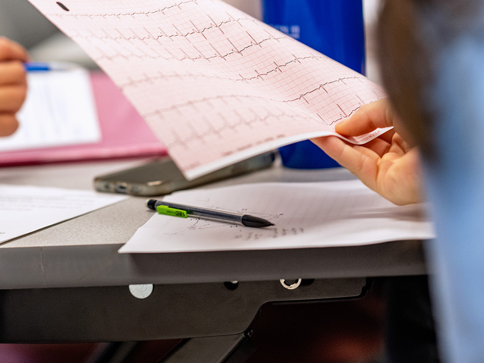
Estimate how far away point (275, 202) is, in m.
1.719
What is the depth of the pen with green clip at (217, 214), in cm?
173.8
